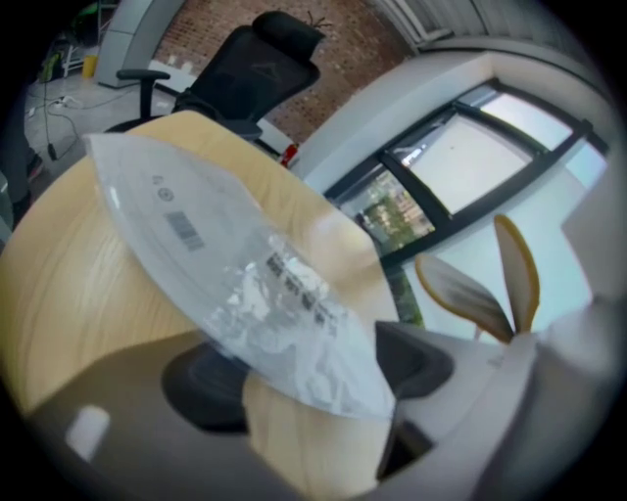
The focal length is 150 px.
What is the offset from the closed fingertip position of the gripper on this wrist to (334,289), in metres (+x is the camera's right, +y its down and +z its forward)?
(0.022, 0.003, 0.105)

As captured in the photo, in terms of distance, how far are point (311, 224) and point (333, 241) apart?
6.1 cm

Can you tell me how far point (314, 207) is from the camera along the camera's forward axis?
30.7 cm

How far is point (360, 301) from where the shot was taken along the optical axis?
0.825ft

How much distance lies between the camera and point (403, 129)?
905mm

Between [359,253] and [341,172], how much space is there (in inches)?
45.28

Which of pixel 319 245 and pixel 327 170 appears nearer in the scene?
pixel 319 245

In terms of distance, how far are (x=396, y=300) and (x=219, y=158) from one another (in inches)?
36.92

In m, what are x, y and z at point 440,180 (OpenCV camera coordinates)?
(0.875, -0.496, 0.785)

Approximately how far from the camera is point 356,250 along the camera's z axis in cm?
35.3

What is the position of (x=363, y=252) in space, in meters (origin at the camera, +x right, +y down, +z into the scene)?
(0.134, 0.004, 0.389)

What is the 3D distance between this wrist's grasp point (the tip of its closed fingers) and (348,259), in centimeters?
20.1

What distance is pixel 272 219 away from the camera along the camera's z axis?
0.635 ft

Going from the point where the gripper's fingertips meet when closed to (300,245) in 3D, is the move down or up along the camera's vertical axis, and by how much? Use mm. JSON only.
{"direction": "up", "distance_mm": 62}

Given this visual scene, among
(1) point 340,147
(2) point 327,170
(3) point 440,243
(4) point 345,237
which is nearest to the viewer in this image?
(4) point 345,237

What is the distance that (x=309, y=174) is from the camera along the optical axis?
1231 mm

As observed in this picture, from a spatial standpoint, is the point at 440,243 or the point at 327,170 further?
the point at 327,170

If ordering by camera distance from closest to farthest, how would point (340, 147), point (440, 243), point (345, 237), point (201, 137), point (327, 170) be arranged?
point (201, 137)
point (345, 237)
point (440, 243)
point (340, 147)
point (327, 170)

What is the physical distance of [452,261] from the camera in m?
0.588

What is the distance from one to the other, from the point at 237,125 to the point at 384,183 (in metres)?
1.275

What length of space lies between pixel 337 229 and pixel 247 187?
0.689 feet

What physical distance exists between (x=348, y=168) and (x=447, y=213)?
35.88 inches

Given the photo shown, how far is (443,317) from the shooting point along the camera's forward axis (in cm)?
54.2

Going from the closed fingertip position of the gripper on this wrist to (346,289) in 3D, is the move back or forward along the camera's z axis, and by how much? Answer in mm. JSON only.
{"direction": "forward", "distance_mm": 129}

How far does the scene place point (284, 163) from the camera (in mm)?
1643

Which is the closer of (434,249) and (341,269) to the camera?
(341,269)

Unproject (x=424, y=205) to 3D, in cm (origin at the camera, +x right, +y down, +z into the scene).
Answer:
(63.1, -26.2, 71.3)
